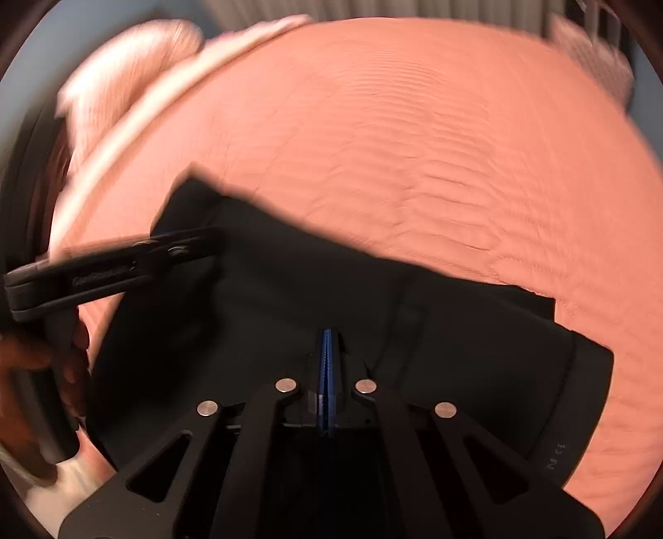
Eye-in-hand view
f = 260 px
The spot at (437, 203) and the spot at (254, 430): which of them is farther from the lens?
the spot at (437, 203)
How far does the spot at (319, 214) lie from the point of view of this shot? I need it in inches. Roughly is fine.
7 in
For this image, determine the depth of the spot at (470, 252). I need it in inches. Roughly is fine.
6 in
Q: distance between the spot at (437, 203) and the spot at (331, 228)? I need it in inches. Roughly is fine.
3 in
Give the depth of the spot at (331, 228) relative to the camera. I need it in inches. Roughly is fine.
7 in
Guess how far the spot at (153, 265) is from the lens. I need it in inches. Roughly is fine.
5 in
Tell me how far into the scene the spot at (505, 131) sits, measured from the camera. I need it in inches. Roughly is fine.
7 in
